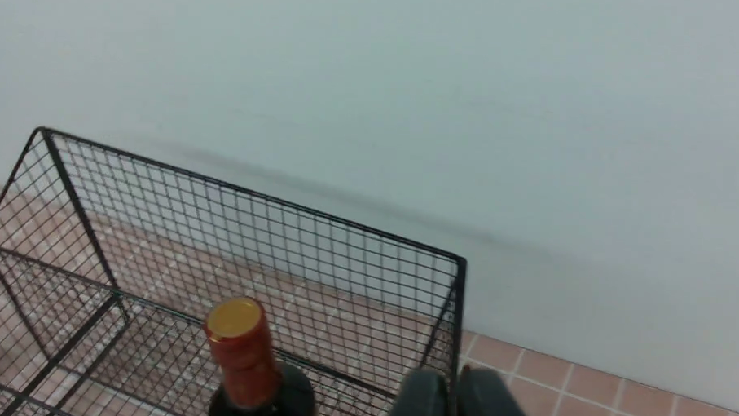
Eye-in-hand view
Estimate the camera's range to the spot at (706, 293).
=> 548 millimeters
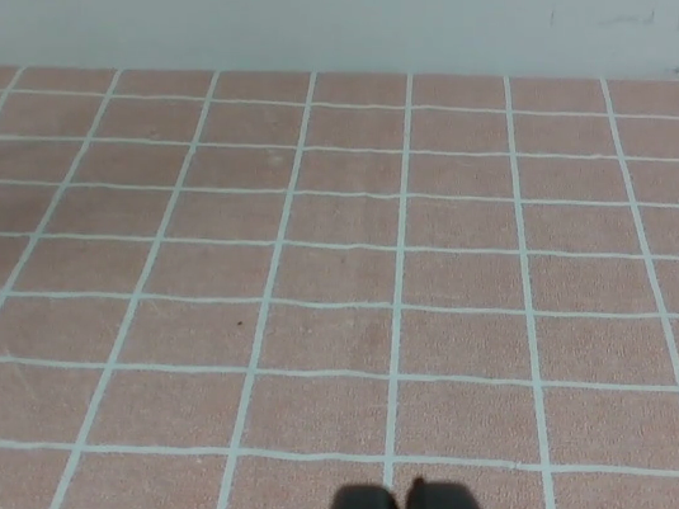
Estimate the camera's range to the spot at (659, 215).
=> 554 millimeters
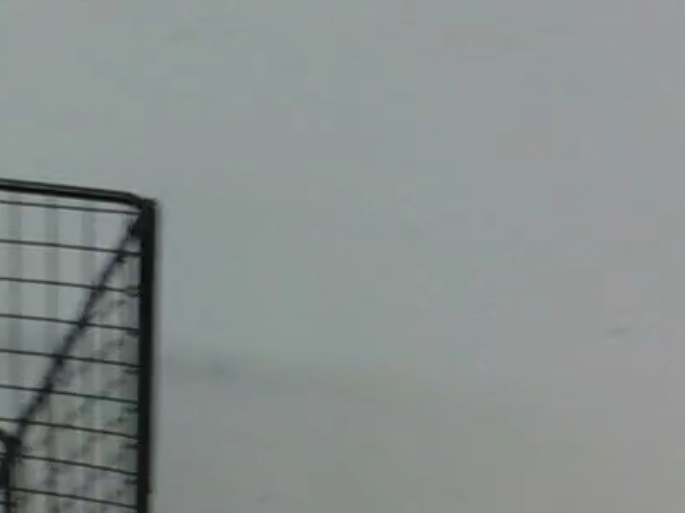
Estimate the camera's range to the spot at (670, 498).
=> 570 millimeters
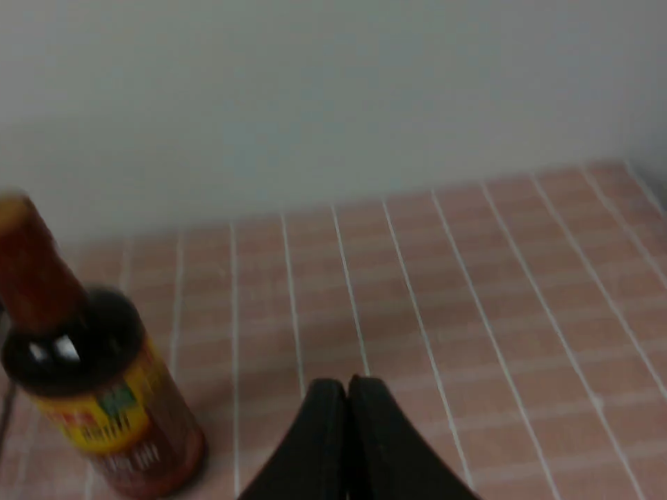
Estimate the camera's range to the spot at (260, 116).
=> 550 millimeters
